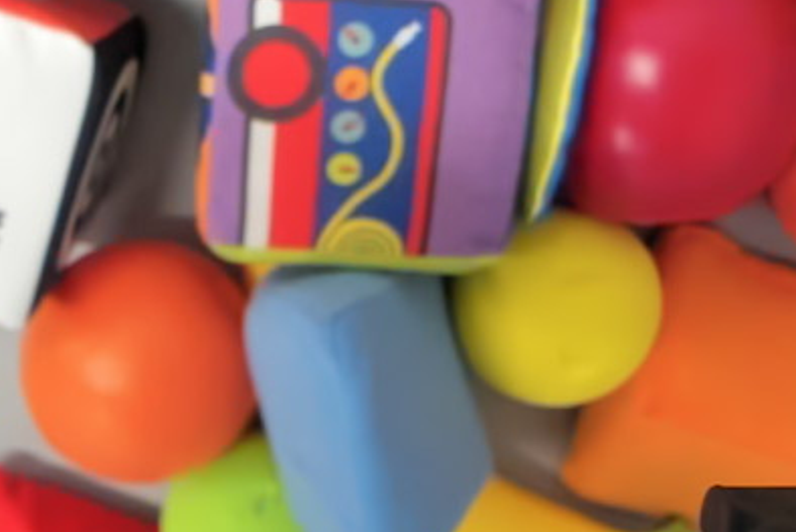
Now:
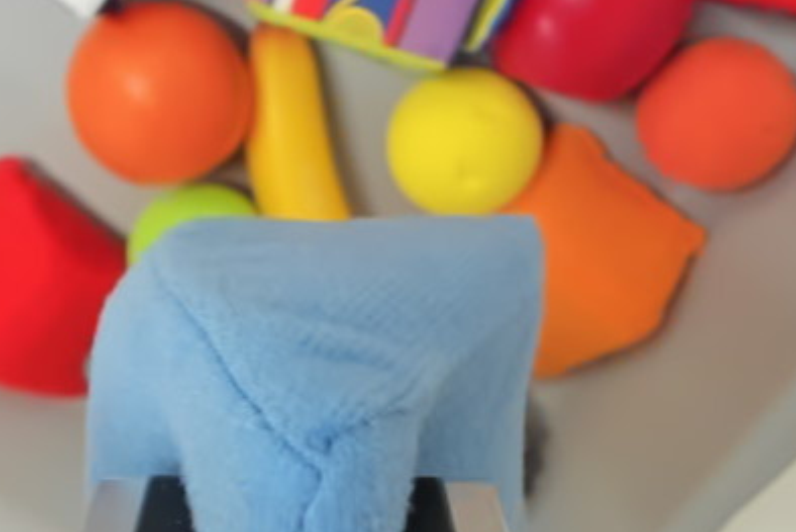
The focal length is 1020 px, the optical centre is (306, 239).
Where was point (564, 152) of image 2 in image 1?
[688, 266]
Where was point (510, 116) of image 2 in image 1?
[609, 267]
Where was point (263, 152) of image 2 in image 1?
hidden
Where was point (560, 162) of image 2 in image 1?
[687, 283]
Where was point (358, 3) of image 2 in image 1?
[358, 212]
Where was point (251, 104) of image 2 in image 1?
hidden
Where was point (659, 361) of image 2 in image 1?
out of view
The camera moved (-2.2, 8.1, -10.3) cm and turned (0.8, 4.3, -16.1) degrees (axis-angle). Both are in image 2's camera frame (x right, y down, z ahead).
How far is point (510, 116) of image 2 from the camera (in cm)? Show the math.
Same point in image 1: (609, 267)
Lens distortion: small
Corrected for the turn = (609, 267) rotated by (-0.8, -4.3, 16.1) degrees = (507, 351)
Disparity in y = 351 - 116 = 235 px
Pixels from centre = 351 - 239 = 112 px
Depth = (focal length * move down - pixels from centre * move ahead) / disparity = (1020 * 8.1 - 112 * (-10.3)) / 235 = (8262 - (-1153.6)) / 235 = 9415.6 / 235 = 40.1 cm
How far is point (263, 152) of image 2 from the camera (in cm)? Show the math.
Same point in image 1: hidden, so can't triangulate
Depth ≈ 41.4 cm
